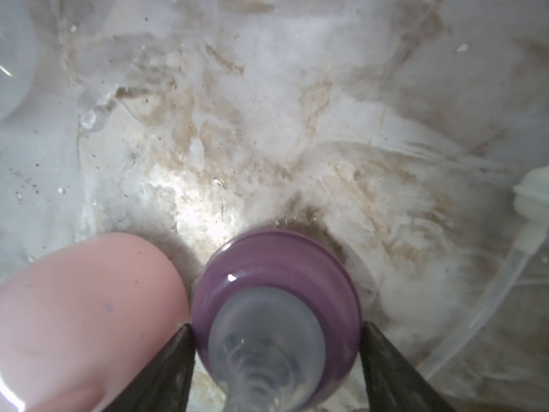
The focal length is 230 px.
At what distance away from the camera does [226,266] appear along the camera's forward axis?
0.269ft

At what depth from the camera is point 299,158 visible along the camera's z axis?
0.09 m

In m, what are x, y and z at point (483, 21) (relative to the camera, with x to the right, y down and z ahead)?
(0.070, -0.057, 0.076)

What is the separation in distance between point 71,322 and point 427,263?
0.409ft

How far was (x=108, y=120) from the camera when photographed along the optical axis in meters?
0.10

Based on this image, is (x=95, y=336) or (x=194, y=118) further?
(x=194, y=118)

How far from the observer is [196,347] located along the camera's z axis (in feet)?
0.30

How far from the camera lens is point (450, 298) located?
89mm

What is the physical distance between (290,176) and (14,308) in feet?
0.32

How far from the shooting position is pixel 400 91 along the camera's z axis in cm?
8.2

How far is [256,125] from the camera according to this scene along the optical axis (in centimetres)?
9.3

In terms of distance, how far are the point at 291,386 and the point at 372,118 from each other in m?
0.09

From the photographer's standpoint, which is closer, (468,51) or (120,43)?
(468,51)

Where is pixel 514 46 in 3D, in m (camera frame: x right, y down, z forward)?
(0.080, -0.049, 0.075)

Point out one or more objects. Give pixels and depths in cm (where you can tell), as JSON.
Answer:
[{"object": "pink cap", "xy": [70, 309], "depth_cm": 7.5}, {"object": "purple teat ring", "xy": [275, 272]}]

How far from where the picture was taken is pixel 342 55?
84 mm

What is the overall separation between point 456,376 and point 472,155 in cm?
8.2
